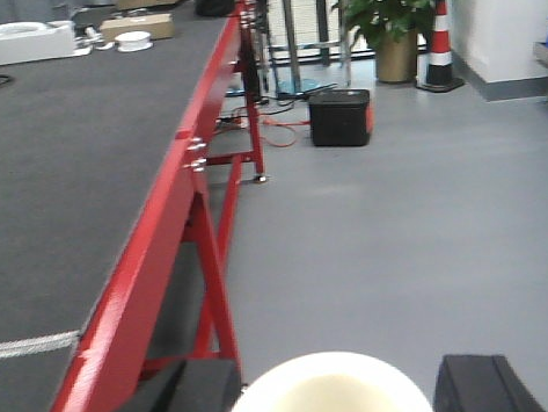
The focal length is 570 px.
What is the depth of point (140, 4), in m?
2.346
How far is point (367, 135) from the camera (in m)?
2.934
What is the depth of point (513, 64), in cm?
324.5
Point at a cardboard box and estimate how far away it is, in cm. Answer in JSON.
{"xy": [160, 23], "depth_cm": 193.9}
